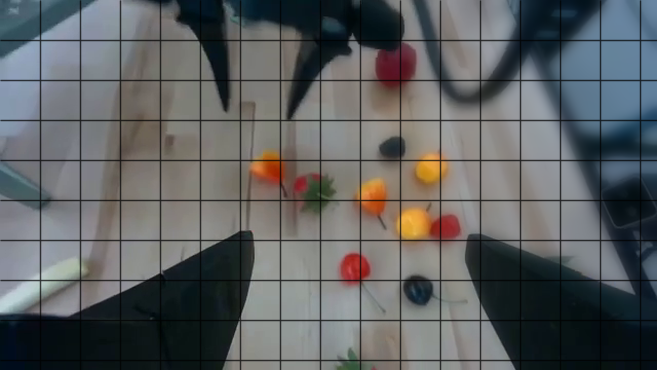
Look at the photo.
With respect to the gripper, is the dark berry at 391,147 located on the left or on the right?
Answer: Right.
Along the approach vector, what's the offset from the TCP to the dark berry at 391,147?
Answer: 23.5 cm.
